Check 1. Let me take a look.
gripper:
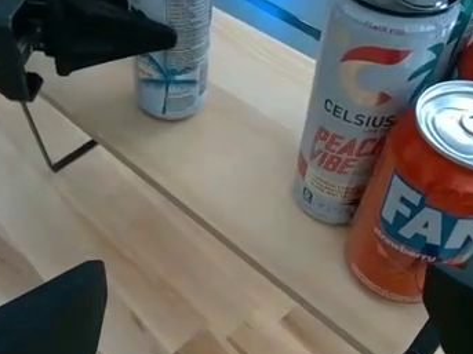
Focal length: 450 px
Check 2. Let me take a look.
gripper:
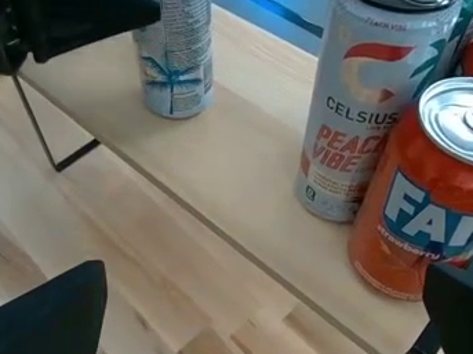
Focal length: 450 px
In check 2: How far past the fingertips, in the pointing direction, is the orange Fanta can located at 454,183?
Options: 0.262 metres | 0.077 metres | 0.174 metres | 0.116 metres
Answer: 0.077 metres
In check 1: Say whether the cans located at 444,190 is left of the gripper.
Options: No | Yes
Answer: No
